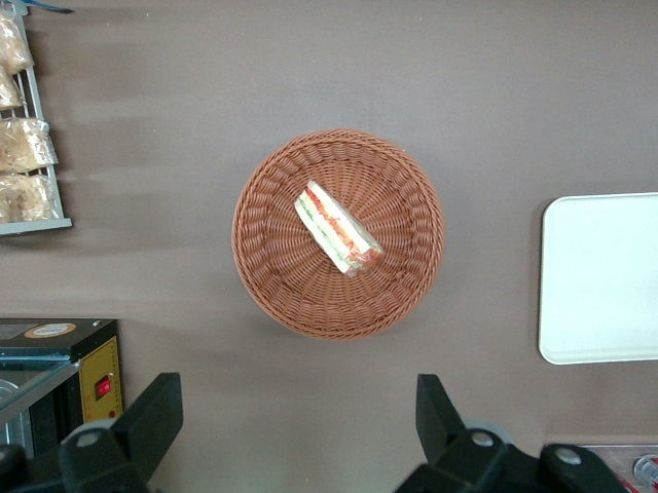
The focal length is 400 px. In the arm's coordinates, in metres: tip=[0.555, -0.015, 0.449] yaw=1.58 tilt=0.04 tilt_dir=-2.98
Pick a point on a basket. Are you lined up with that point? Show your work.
Basket: at (298, 277)
Spot straight below the gripper: (324, 250)
Gap right in the picture ≈ -0.039 m
Gap up in the picture ≈ -0.042 m
Picture right, in the arm's axes = (cos(yaw), sin(yaw)) = (cos(1.58), sin(1.58)) = (-0.009, 1.000)
Picture up, in the arm's axes = (-sin(yaw), cos(yaw)) = (-1.000, -0.009)
Move = gap right * picture right + gap up * picture up = -0.039 * (-0.009, 1.000) + (-0.042) * (-1.000, -0.009) = (0.042, -0.039) m
New position = tip + move = (0.555, -0.015) + (0.042, -0.039) = (0.597, -0.054) m
Length of the move = sqrt(0.042^2 + (-0.039)^2) = 0.057 m
Lined up (within 0.02 m)? 0.057 >= 0.02, so no
